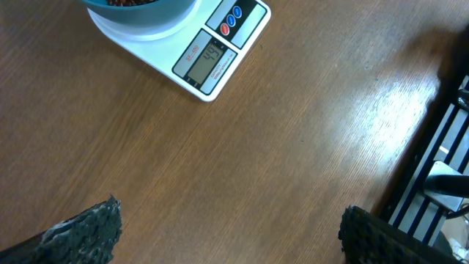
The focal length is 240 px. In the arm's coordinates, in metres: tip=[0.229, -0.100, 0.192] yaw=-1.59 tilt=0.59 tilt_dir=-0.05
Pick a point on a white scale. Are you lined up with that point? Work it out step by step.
White scale: pixel (194, 47)
Spot straight below the gripper: (229, 181)
Error right in the image ≈ -0.046 m
Error up in the image ≈ 0.165 m
Image right, in the arm's axes = (cos(yaw), sin(yaw)) = (cos(-1.59), sin(-1.59)) = (-0.019, -1.000)
Image up, in the arm's axes = (-sin(yaw), cos(yaw)) = (1.000, -0.019)
Move = error right × image right + error up × image up = -0.046 × (-0.019, -1.000) + 0.165 × (1.000, -0.019) = (0.166, 0.043) m
Target = tip + move = (0.229, -0.100) + (0.166, 0.043) = (0.395, -0.057) m
Length of the move = √(0.166² + 0.043²) = 0.171 m
Lined up (within 0.02 m)? 0.171 ≥ 0.02, so no
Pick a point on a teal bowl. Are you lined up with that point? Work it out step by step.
Teal bowl: pixel (154, 13)
Spot straight below the gripper: (229, 181)
Error right in the image ≈ -0.078 m
Error up in the image ≈ 0.170 m
Image right, in the arm's axes = (cos(yaw), sin(yaw)) = (cos(-1.59), sin(-1.59)) = (-0.019, -1.000)
Image up, in the arm's axes = (-sin(yaw), cos(yaw)) = (1.000, -0.019)
Move = error right × image right + error up × image up = -0.078 × (-0.019, -1.000) + 0.170 × (1.000, -0.019) = (0.171, 0.075) m
Target = tip + move = (0.229, -0.100) + (0.171, 0.075) = (0.400, -0.025) m
Length of the move = √(0.171² + 0.075²) = 0.187 m
Lined up (within 0.02 m)? 0.187 ≥ 0.02, so no
